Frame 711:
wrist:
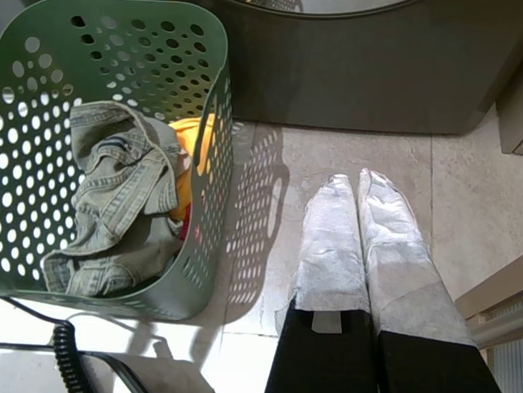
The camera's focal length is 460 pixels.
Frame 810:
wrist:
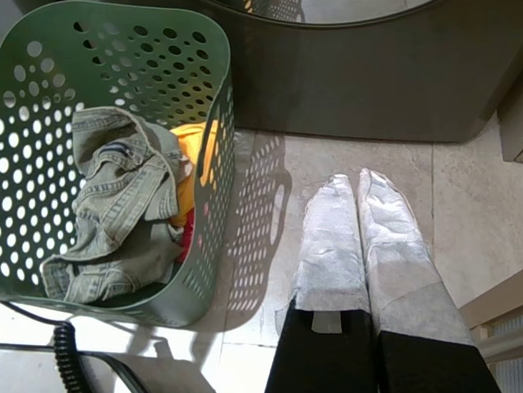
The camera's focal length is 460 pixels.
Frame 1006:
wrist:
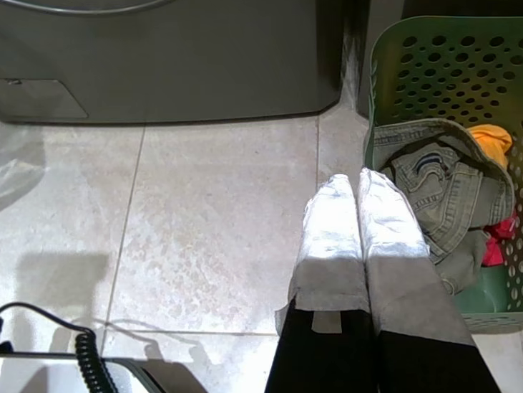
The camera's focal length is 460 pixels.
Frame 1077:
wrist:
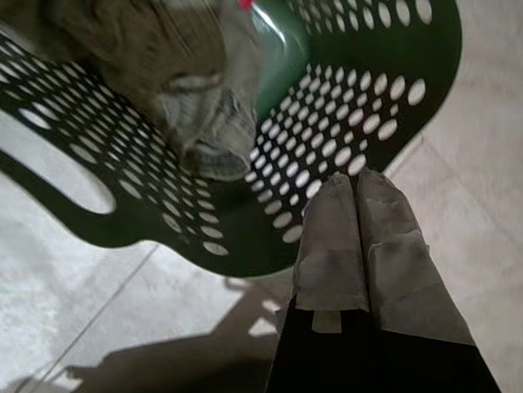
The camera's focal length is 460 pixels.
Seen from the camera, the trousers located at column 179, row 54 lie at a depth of 0.431 meters.
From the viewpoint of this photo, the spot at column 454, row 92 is 0.667 meters away.
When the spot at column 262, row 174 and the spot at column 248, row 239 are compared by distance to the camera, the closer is the spot at column 248, row 239.
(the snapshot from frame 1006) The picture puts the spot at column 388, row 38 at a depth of 0.577 meters.
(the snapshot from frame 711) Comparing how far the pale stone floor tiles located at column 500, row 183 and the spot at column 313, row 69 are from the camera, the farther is the pale stone floor tiles located at column 500, row 183.
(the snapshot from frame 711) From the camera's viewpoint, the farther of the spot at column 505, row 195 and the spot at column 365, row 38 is the spot at column 505, row 195.
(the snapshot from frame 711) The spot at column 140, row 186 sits 0.668 meters from the camera.
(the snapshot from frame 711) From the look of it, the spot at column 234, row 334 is 0.730 meters from the camera.
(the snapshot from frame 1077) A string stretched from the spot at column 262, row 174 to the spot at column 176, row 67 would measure 0.134 meters.
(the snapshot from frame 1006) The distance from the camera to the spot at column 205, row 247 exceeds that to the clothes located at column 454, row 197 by 0.183 meters.
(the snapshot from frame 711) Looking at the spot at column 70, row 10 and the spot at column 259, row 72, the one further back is the spot at column 259, row 72.
